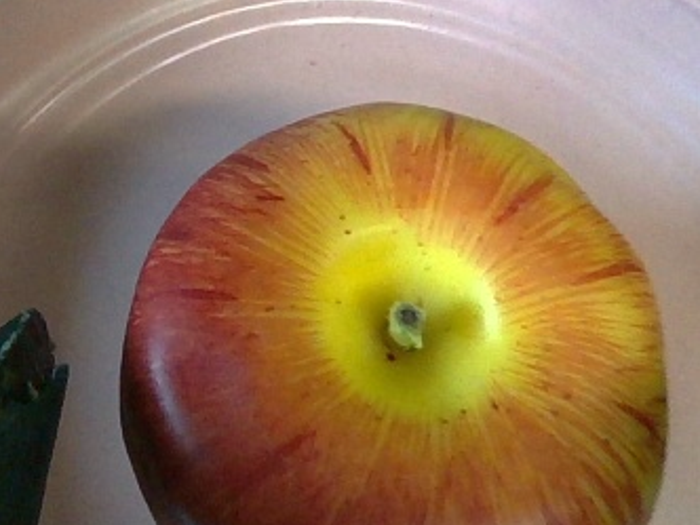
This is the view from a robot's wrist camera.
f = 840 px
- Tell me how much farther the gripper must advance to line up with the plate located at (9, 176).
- About 0.053 metres, forward only.
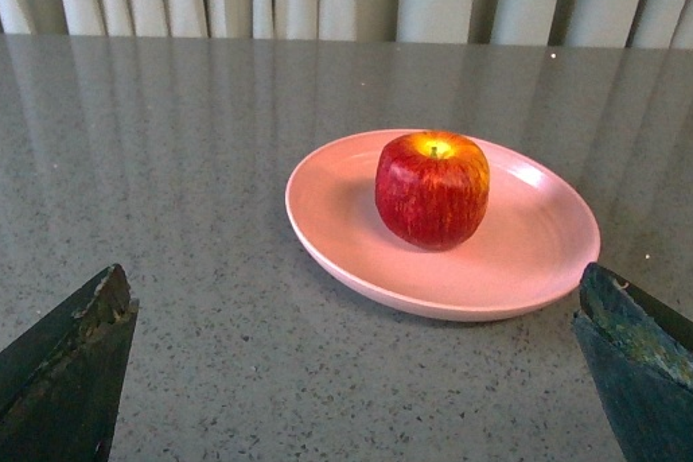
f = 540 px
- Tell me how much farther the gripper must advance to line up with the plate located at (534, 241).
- About 0.194 metres, forward only.
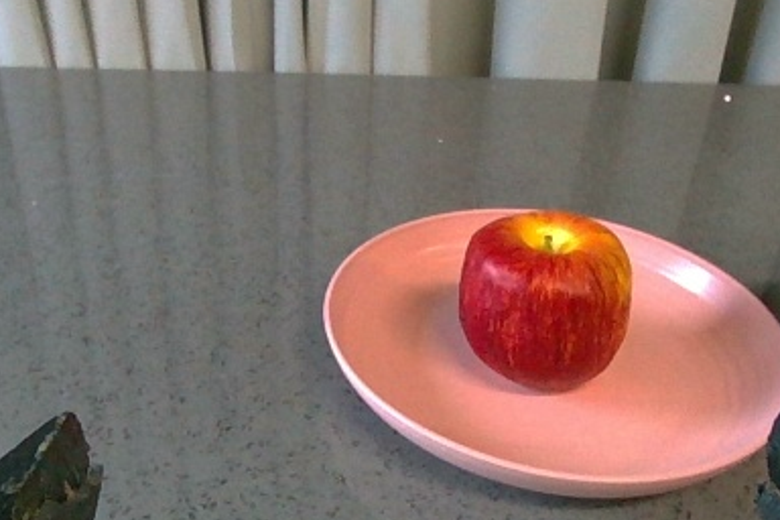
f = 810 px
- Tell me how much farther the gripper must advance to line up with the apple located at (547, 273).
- About 0.181 metres, forward only.
